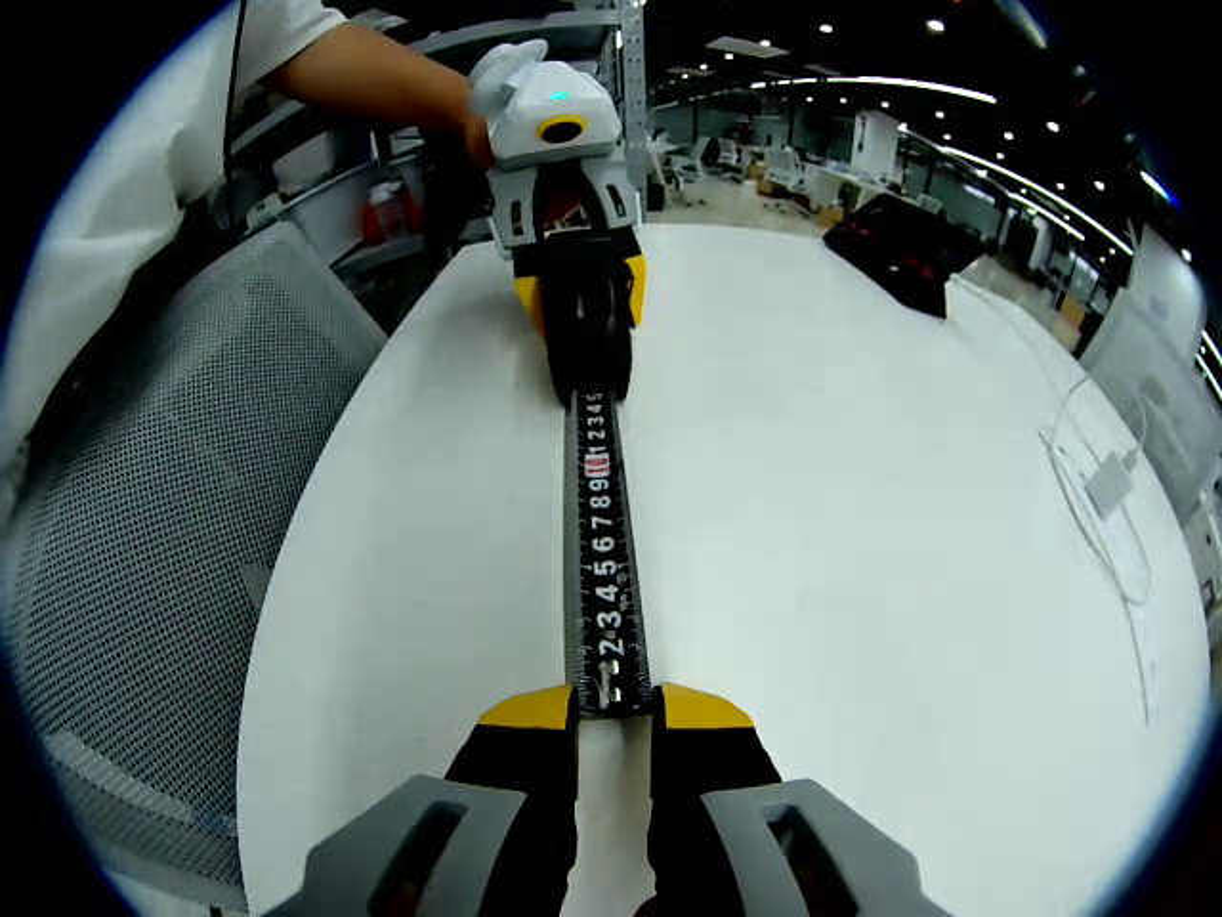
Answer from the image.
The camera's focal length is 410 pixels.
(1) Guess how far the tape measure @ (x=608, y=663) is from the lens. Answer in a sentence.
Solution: I'd say 117 millimetres.
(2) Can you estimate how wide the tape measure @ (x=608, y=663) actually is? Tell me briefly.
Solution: About 23 millimetres, judging by the image.
